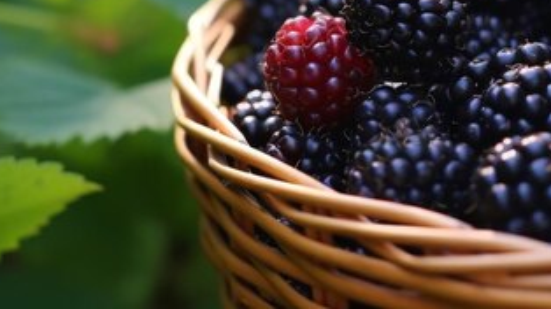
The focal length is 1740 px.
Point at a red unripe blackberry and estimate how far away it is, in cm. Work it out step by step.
Position in the image: (316, 71)
Endpoints: (292, 18), (337, 120)
Size in pixels = √((337 − 292)² + (120 − 18)²) = 111 px
Physical size ≈ 2.1 cm
Distance from the camera = focal length × physical size / size in pixels = 1740 × 2.1 / 111 = 32.9 cm
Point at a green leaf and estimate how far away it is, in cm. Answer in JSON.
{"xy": [67, 102], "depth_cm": 38.6}
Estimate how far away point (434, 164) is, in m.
0.297
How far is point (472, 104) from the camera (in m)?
0.312
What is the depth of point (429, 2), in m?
0.324
